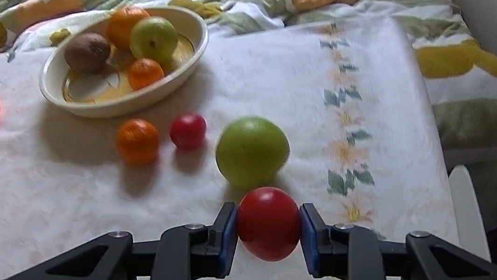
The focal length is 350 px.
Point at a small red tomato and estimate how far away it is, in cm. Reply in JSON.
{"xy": [190, 126], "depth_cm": 27.9}
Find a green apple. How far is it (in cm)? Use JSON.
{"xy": [153, 38], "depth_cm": 33.8}
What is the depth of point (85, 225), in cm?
23.7
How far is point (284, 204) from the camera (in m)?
0.127
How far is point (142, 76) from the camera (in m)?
0.315
